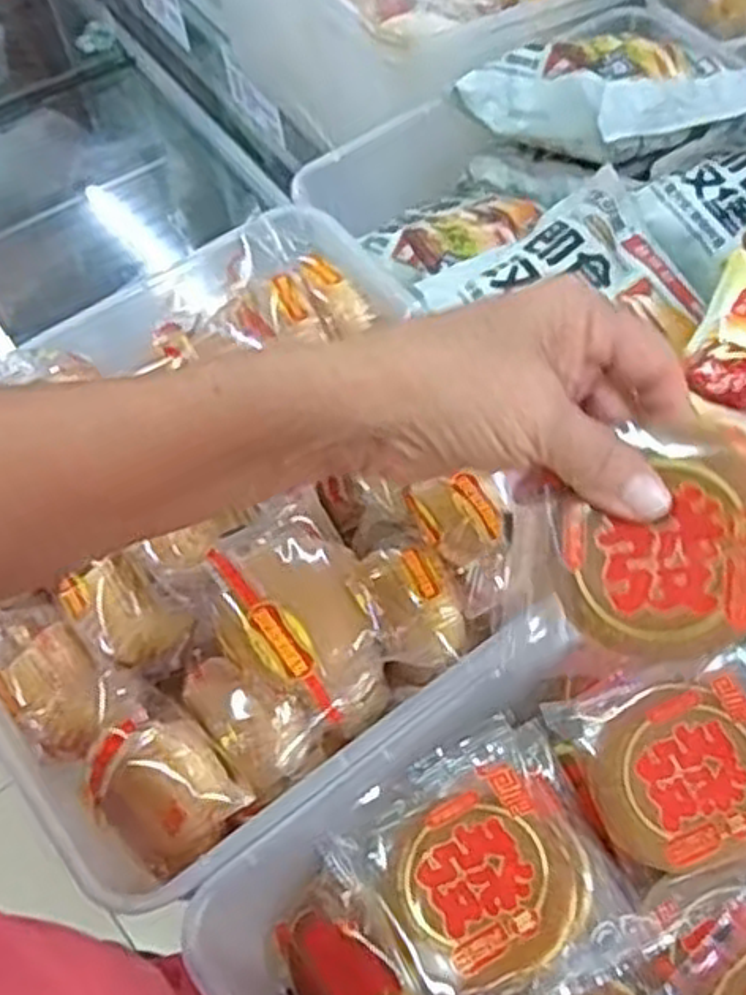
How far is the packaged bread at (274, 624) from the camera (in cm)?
39.5
